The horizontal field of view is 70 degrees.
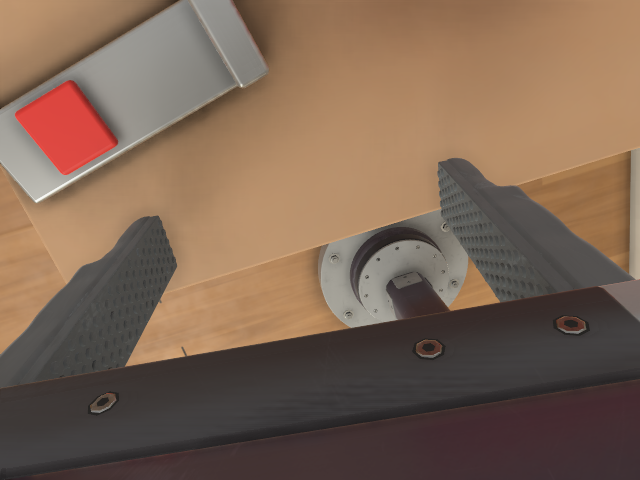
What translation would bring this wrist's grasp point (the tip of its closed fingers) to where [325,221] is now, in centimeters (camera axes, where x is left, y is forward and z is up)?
(-1.0, 3.5, -0.1)

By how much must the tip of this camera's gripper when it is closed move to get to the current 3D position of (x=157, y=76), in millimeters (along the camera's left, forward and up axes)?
(55, -9, 53)

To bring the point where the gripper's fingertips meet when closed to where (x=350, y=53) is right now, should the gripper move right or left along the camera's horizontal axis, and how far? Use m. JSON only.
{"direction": "right", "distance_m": 0.020}

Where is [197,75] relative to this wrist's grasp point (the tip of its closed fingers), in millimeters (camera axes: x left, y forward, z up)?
(40, -7, 54)

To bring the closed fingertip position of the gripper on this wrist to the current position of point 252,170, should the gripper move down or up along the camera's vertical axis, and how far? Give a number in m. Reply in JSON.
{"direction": "up", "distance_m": 0.021}

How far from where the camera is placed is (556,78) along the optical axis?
0.21 m

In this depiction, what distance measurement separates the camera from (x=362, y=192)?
21.8 centimetres

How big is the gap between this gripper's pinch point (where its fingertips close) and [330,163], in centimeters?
3.7

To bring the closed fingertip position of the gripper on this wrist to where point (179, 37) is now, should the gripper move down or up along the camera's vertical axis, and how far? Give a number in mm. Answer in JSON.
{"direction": "up", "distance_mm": 66}

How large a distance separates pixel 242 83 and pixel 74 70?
7.1 centimetres

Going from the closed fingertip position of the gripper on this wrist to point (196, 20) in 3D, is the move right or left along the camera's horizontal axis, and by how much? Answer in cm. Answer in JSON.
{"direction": "left", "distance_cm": 3.9}

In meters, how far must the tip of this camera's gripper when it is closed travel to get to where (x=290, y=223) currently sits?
0.03

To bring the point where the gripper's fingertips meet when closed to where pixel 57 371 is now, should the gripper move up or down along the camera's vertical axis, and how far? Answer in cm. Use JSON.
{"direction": "down", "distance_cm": 4.0}

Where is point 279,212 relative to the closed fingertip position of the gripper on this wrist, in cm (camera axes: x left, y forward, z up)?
(1.2, 3.0, 0.3)

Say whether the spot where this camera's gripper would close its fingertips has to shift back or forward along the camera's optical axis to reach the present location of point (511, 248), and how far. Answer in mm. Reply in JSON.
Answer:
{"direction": "back", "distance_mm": 72}

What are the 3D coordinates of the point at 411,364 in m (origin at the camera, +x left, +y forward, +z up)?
(-0.013, 0.066, -0.018)

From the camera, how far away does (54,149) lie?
0.18 metres

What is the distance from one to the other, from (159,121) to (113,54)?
0.092ft

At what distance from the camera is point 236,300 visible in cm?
110.1

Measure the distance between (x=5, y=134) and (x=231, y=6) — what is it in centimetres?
10.5
